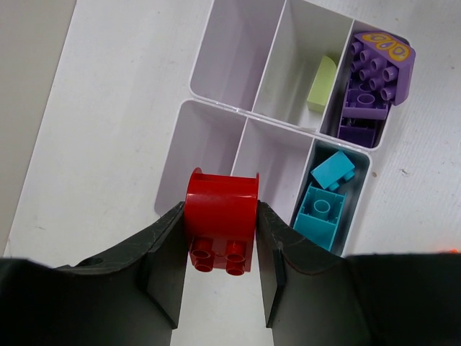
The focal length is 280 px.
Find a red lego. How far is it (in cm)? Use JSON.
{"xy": [222, 213], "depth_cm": 12.7}
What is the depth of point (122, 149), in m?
0.397
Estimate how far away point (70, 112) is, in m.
0.433
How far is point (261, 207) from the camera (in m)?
0.131
